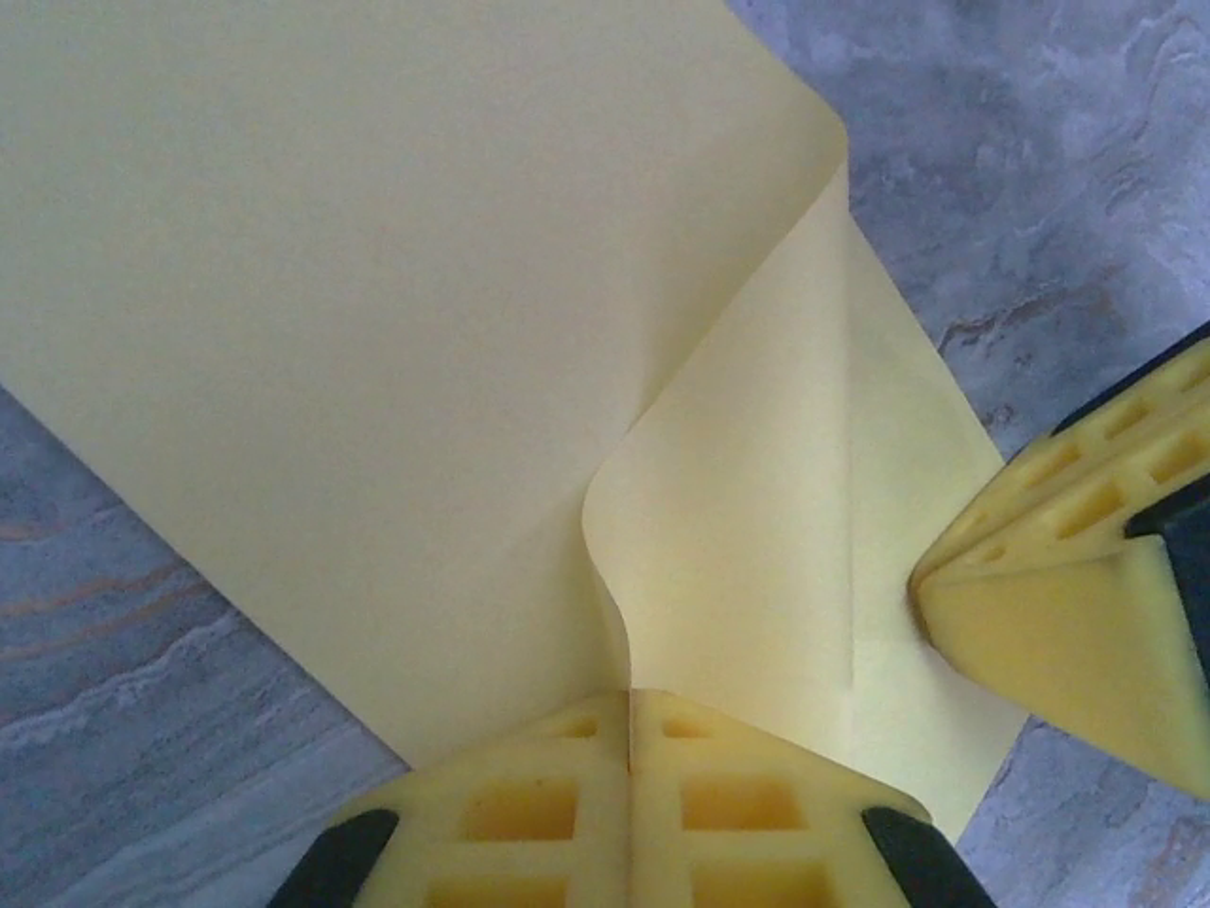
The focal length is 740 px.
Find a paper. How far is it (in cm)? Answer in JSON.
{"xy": [360, 273], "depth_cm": 8.2}
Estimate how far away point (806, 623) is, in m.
0.11
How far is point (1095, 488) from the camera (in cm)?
9.9
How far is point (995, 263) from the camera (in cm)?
13.0
